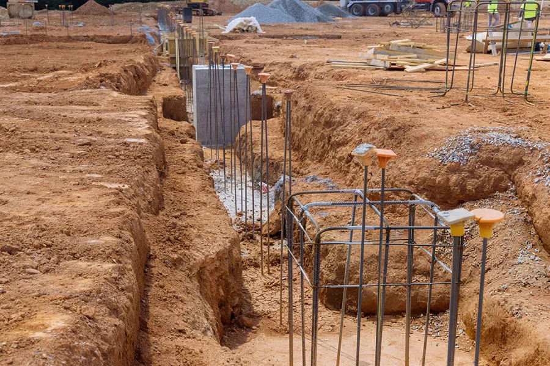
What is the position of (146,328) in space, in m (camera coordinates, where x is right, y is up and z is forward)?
(-0.99, -1.13, 4.47)

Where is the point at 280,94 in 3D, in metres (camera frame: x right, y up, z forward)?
(0.13, 2.28, 14.77)

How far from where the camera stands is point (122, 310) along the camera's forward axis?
3.94 m

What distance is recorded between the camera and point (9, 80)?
41.1 feet

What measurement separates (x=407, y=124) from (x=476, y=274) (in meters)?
2.71

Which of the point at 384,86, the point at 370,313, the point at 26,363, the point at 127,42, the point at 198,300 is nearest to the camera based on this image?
the point at 26,363

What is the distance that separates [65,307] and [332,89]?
346 inches

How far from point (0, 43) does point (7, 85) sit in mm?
10556

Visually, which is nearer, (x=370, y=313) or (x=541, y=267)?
(x=541, y=267)

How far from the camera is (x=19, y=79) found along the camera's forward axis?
12.7 metres

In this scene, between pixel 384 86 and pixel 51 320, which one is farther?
pixel 384 86

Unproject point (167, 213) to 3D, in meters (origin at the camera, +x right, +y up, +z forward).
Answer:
(-1.28, -0.36, 6.86)

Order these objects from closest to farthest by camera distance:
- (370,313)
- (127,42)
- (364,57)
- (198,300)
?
(198,300) → (370,313) → (364,57) → (127,42)

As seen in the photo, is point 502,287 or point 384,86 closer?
point 502,287

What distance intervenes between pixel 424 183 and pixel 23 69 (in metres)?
10.7

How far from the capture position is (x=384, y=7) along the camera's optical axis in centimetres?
4144

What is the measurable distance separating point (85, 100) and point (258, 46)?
1208 centimetres

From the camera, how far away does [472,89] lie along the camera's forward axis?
35.9ft

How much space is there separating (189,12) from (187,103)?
1299 cm

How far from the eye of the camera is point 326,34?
87.4 ft

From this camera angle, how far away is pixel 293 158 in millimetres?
11523

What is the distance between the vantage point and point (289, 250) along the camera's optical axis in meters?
4.98

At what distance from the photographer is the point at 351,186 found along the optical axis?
347 inches
